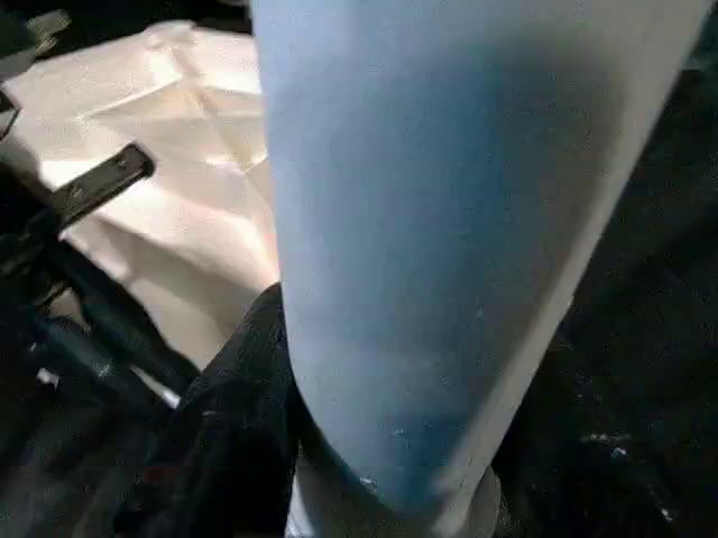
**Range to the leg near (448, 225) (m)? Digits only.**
0.047

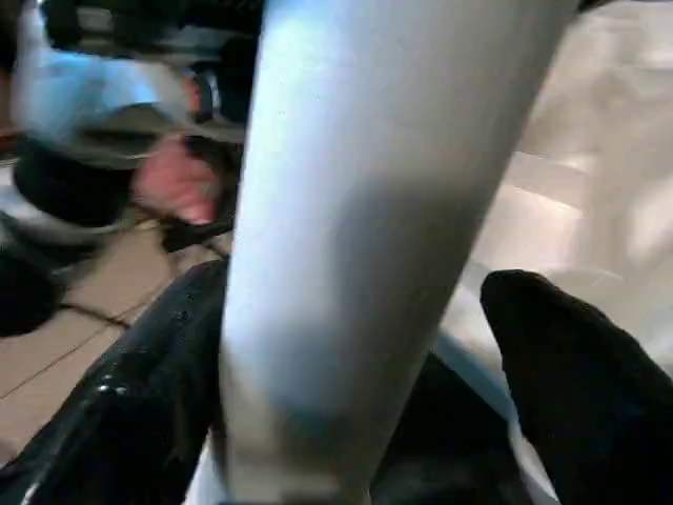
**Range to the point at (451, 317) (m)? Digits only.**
0.248

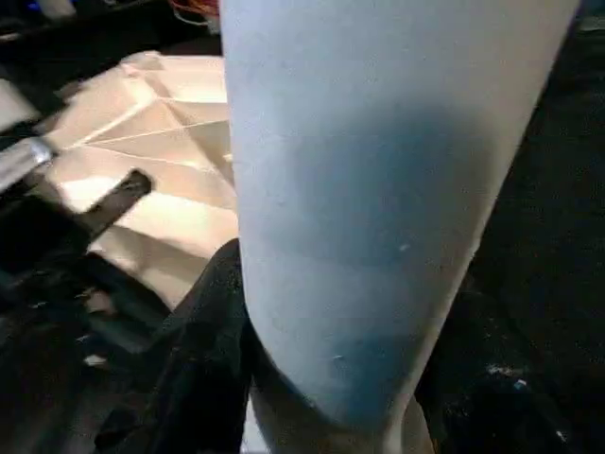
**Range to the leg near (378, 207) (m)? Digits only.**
0.050

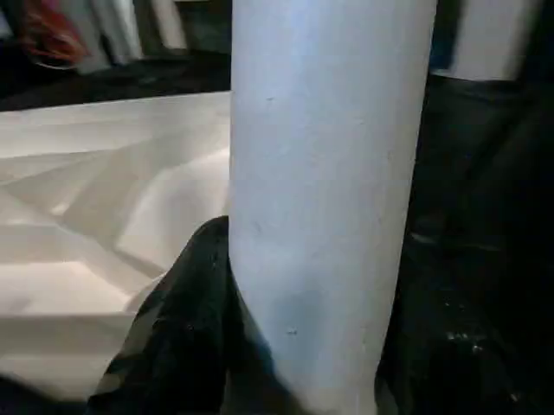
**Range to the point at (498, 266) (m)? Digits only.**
0.231

